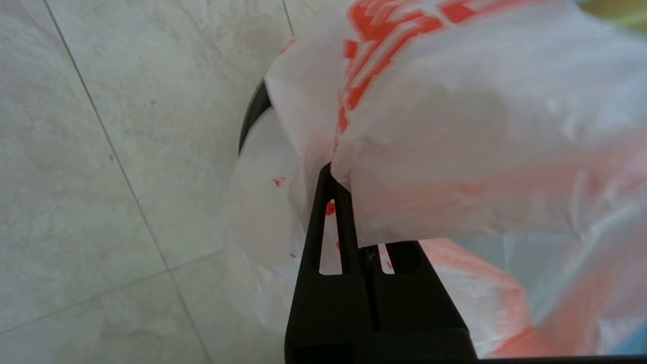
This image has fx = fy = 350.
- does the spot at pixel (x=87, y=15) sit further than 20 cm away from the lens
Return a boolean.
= true
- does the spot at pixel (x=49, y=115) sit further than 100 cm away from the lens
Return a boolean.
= false
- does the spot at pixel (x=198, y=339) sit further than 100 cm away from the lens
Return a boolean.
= false
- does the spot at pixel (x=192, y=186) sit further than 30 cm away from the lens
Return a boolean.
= true
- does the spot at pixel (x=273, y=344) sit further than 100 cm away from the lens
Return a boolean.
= false
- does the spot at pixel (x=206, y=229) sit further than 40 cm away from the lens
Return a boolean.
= true
